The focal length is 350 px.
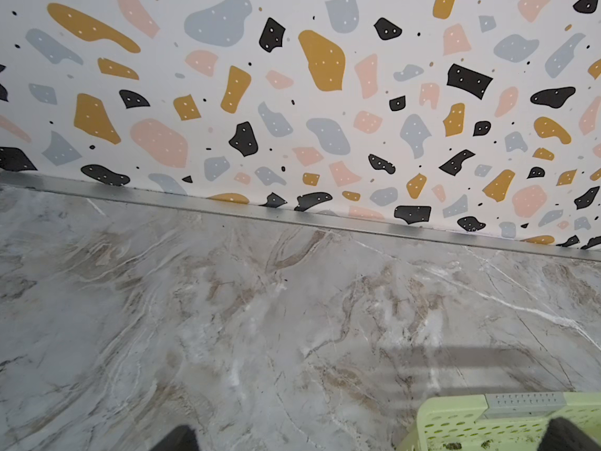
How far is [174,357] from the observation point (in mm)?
350

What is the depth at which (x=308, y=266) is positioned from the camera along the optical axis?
1.407 feet

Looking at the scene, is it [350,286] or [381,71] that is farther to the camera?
[350,286]

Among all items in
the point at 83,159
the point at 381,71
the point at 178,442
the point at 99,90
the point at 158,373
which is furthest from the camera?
the point at 83,159

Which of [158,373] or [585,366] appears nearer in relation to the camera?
[158,373]

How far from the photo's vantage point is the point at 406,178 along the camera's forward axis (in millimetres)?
464

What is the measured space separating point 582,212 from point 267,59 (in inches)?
19.85

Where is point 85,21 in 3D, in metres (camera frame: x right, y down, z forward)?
(-0.181, -0.167, 0.361)

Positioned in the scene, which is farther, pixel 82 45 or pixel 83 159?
pixel 83 159

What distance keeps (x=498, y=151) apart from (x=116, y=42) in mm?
429

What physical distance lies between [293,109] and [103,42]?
6.95 inches

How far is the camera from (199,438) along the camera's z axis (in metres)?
0.31

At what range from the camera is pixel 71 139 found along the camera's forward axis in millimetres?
454

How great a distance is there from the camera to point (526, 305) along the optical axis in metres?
0.42

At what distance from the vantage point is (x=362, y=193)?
1.594ft

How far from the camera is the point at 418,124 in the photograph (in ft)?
1.33

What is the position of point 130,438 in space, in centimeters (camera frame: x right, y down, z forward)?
(-13.1, 15.9, 30.7)

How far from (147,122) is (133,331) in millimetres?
208

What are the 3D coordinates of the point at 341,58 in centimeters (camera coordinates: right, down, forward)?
(4.5, -15.7, 36.2)

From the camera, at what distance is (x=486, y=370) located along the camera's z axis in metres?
0.36

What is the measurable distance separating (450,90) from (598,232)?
39.2 cm

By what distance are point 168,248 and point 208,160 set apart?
0.11m

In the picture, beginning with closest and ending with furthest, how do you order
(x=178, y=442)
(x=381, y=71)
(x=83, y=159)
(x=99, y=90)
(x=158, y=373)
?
(x=178, y=442), (x=158, y=373), (x=381, y=71), (x=99, y=90), (x=83, y=159)
